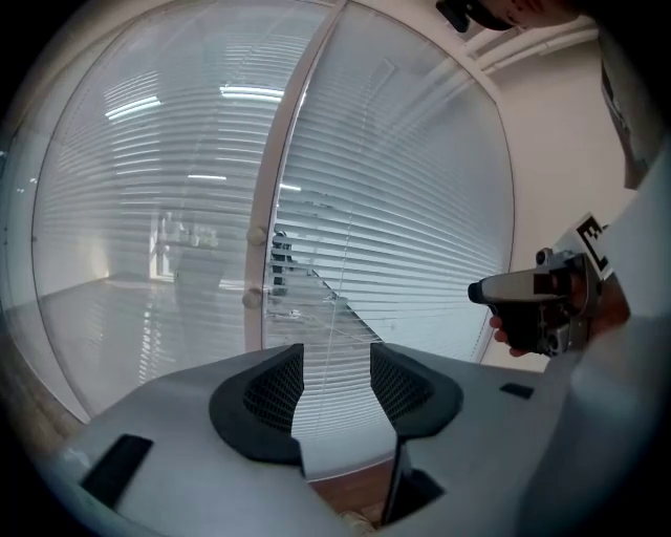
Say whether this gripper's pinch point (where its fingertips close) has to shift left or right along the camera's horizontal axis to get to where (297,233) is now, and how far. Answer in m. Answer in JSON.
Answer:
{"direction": "left", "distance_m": 0.082}

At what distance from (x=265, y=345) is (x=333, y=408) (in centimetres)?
30.5

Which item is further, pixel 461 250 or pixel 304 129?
pixel 461 250

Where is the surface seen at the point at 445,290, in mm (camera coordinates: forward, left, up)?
(437, -339, -68)

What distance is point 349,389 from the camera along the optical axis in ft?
1.255

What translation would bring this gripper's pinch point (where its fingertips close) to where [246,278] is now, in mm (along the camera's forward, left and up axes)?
(138, 161, 36)

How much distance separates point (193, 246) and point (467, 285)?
771mm

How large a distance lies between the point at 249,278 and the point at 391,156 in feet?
1.329

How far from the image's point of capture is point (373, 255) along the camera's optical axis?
345mm

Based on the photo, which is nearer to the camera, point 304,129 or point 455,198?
point 304,129

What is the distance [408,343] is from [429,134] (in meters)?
0.623

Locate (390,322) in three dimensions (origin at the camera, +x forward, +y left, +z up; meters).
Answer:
(0.387, -0.140, -0.141)

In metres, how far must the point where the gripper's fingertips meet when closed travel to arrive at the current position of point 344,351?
0.290

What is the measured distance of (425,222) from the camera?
1.232ft

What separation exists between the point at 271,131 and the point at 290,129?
0.042 m

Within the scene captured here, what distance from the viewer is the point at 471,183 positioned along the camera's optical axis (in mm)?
417

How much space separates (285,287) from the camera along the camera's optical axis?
29.6 centimetres

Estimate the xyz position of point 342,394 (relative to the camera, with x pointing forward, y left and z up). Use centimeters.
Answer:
(37.9, -1.6, -35.9)

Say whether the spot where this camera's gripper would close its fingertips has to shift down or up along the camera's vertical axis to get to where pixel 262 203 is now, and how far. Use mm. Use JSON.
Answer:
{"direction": "up", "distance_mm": 160}

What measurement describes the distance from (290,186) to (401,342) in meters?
0.476

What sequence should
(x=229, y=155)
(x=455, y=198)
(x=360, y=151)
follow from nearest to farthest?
1. (x=229, y=155)
2. (x=360, y=151)
3. (x=455, y=198)

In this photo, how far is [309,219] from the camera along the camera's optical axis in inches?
11.56

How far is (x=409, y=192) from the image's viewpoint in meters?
0.348

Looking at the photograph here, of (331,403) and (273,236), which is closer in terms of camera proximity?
(273,236)

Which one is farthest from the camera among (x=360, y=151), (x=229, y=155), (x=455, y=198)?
(x=455, y=198)

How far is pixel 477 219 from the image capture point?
1.473 feet

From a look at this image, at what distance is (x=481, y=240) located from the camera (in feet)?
1.554
